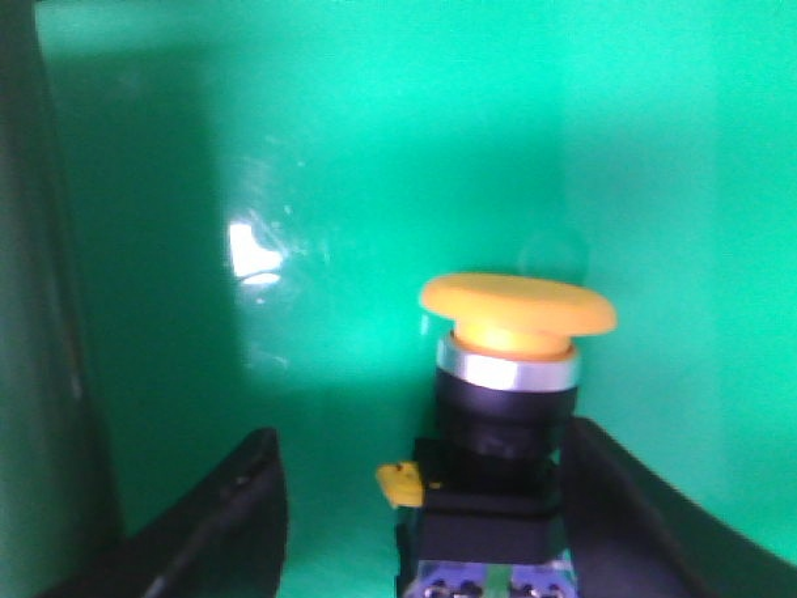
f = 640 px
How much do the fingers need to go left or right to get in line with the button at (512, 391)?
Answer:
right 1.5 cm
